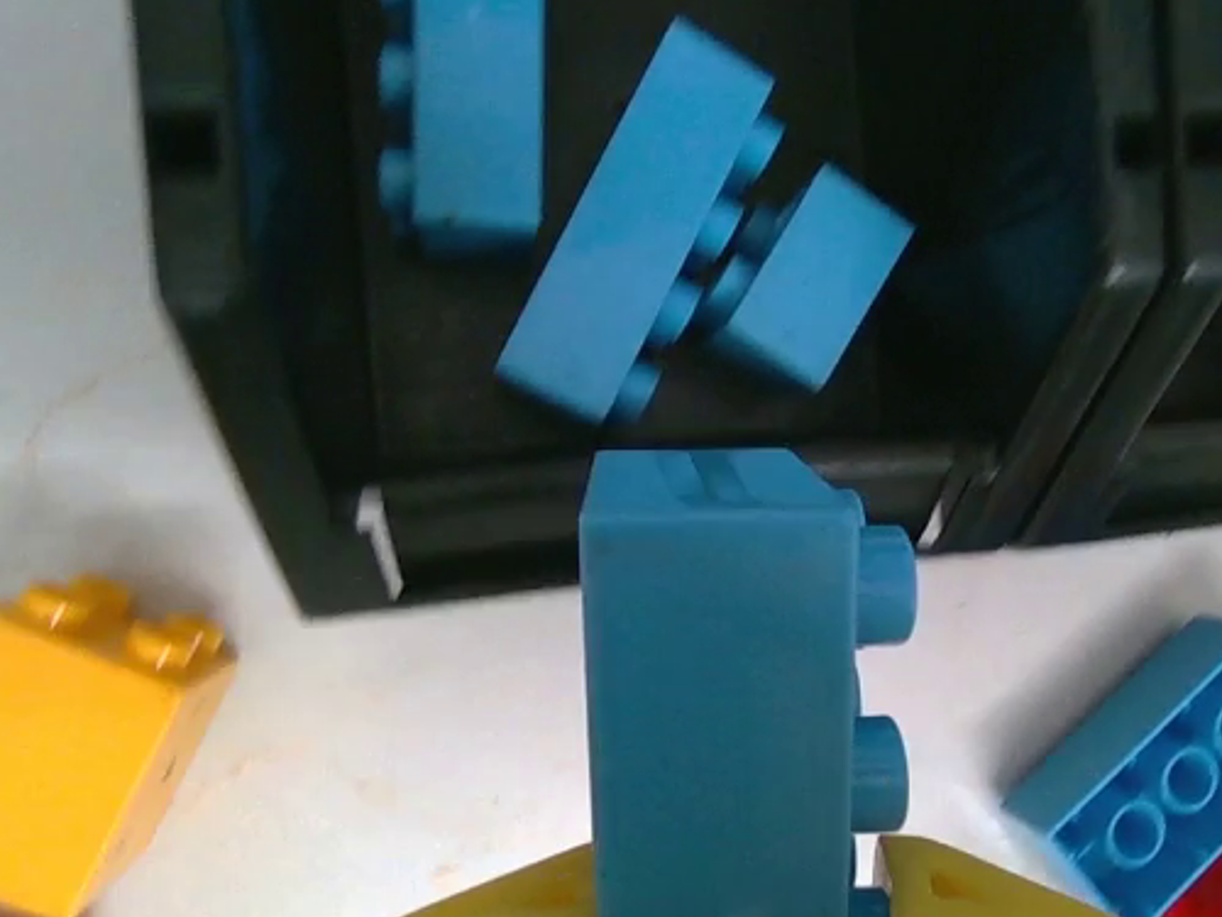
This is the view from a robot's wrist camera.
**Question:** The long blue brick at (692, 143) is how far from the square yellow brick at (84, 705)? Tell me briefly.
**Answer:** About 0.126m apart.

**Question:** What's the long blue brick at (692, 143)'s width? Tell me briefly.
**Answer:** I'd say 0.023m.

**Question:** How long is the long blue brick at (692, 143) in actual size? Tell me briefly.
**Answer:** 0.064m, roughly.

